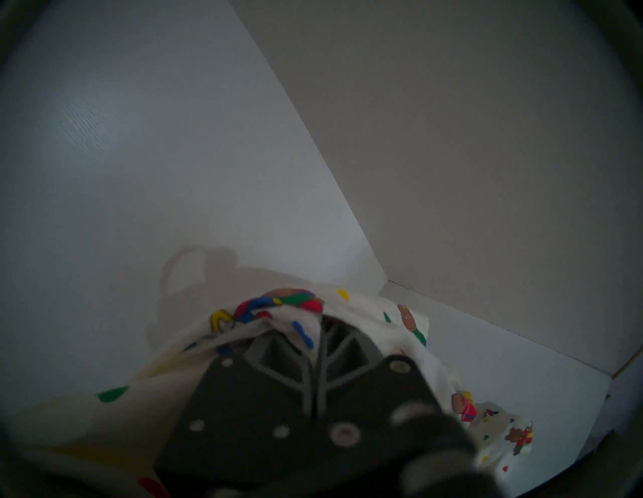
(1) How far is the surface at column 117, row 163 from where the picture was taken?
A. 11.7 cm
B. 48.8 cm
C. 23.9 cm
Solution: C
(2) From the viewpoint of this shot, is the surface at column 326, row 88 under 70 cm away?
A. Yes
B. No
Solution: A
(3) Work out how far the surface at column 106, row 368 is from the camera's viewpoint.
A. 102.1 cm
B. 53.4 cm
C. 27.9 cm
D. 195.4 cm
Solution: C
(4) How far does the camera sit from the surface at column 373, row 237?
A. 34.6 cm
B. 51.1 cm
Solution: B
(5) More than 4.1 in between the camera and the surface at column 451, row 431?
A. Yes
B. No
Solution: B
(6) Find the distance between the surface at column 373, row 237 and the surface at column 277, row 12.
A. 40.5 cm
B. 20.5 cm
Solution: A
